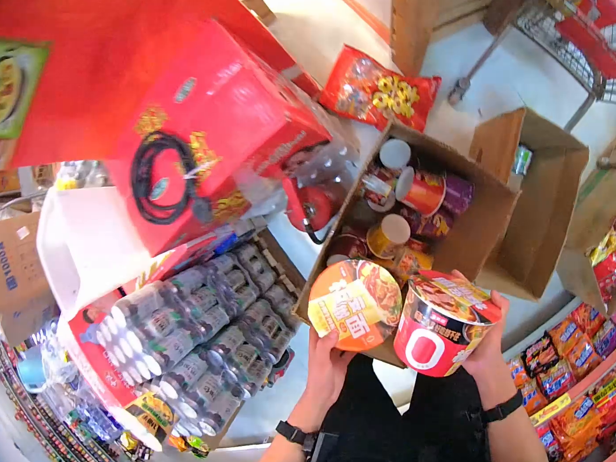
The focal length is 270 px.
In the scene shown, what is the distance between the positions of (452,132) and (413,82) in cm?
53.4

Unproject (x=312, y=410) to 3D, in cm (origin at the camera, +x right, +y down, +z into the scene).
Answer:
(-0.1, 27.9, 35.9)

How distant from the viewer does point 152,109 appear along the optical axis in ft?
1.273

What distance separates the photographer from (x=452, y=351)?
29.0cm

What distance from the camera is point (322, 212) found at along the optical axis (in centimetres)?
71.7

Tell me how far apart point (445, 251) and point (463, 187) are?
215 mm

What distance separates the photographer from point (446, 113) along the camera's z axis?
1.210 metres

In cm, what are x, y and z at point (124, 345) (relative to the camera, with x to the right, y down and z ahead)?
(-45.6, 27.6, 51.1)

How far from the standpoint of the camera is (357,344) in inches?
15.74

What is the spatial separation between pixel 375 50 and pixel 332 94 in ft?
1.278

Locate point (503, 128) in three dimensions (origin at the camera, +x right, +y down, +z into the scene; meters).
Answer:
(0.583, -0.313, 0.628)

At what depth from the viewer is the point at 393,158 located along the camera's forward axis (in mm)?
812

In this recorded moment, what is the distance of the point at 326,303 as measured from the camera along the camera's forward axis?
41.8 centimetres

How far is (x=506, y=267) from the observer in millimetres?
871

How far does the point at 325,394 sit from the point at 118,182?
0.534 meters

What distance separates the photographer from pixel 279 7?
946 mm
